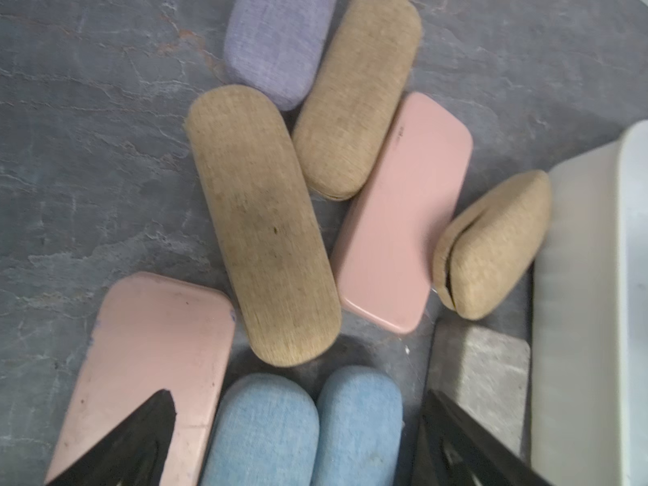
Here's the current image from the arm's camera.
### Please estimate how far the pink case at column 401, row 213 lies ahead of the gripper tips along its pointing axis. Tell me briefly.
About 117 mm.

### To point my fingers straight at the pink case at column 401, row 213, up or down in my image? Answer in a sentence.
The answer is up.

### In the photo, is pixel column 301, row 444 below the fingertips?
Yes.

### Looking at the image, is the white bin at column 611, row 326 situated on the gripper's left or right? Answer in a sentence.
I'm going with right.

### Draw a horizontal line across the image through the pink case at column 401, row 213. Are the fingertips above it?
No.

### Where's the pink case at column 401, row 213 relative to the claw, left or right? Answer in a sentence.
It's right for the pink case at column 401, row 213.

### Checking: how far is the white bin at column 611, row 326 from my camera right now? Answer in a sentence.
Its depth is about 192 mm.

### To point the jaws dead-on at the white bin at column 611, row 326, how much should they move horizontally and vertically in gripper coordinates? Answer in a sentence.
Go 220 mm right and 46 mm down.

